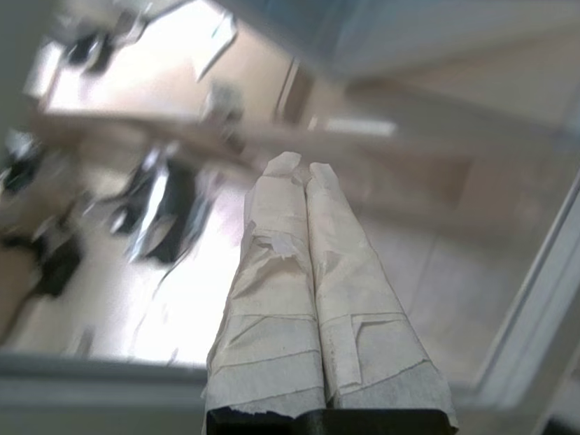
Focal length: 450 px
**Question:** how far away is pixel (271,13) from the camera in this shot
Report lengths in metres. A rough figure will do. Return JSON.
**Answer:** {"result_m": 0.51}

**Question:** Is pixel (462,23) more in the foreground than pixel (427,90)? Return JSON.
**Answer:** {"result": true}

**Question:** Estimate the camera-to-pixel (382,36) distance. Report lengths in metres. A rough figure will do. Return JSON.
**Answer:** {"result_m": 0.52}

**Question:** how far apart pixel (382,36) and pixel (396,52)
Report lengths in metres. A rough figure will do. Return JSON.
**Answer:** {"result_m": 0.03}

